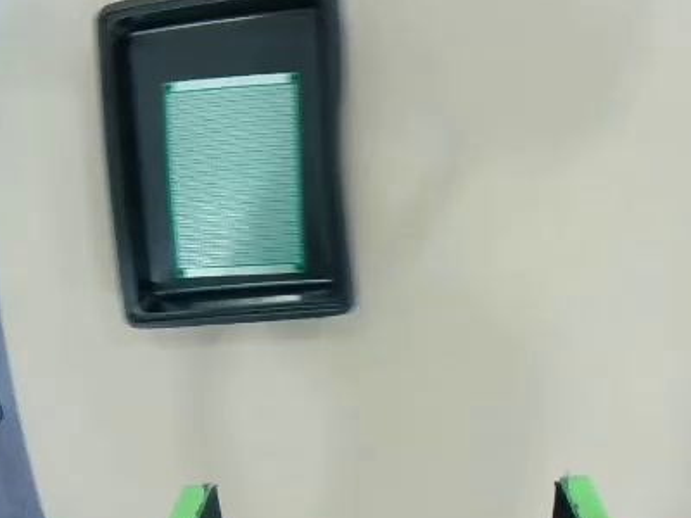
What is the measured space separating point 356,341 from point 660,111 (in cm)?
24.4

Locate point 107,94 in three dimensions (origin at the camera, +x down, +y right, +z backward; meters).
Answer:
(-0.094, -0.134, -0.326)

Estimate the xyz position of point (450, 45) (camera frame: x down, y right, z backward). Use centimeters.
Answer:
(-12.5, 5.9, -34.6)

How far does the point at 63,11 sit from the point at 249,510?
1.189 ft

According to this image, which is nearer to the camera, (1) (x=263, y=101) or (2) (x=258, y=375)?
(1) (x=263, y=101)

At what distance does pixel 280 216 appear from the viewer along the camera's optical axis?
370 millimetres

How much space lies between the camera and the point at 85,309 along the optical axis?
0.388 metres

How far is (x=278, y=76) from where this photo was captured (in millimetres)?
350

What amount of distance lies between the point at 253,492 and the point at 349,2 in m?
0.331

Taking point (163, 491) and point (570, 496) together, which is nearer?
point (570, 496)

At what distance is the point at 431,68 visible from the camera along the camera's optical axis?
35.0 cm

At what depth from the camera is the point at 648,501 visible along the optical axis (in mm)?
416

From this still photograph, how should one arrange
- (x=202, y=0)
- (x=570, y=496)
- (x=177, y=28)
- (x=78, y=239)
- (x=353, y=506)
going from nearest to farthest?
(x=570, y=496), (x=202, y=0), (x=177, y=28), (x=78, y=239), (x=353, y=506)

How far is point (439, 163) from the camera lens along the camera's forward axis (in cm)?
36.3

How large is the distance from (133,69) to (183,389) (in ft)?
0.680

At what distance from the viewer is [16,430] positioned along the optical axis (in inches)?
54.85

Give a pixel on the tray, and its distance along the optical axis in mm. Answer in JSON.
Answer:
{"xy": [130, 140], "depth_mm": 348}

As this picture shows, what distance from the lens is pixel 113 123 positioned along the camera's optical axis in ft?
1.082
